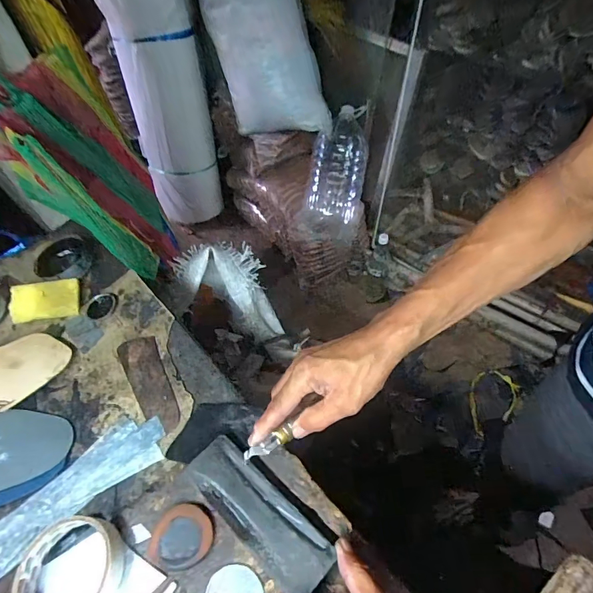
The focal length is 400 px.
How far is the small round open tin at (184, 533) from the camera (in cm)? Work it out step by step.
Edges: (180, 502), (180, 571)
Physical size parallel to the image plane ~ 6.1 cm
Apparent size = 571 - 502 = 69 px
Distance = focal length * physical size / apparent size = 400 * 6.1 / 69 = 35.4 cm
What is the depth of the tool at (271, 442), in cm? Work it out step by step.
Edges: (244, 461), (292, 428)
Physical size parallel to the image plane ~ 5.5 cm
Apparent size = sqrt((292 - 244)**2 + (461 - 428)**2) = 58 px
Distance = focal length * physical size / apparent size = 400 * 5.5 / 58 = 37.9 cm
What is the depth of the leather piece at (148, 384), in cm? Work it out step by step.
Edges: (132, 339), (167, 433)
Physical size parallel to the image plane ~ 12.0 cm
Apparent size = sqrt((167 - 132)**2 + (433 - 339)**2) = 100 px
Distance = focal length * physical size / apparent size = 400 * 12.0 / 100 = 48.0 cm
